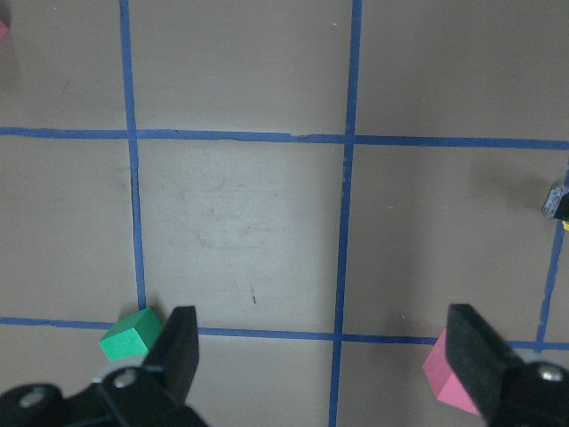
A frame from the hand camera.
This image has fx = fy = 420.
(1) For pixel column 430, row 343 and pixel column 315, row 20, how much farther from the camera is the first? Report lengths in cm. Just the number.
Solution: 7.7
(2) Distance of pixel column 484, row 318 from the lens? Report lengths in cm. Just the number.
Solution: 48.6
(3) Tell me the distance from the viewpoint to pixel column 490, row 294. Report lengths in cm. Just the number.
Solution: 47.9
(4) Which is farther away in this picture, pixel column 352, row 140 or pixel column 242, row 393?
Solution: pixel column 242, row 393
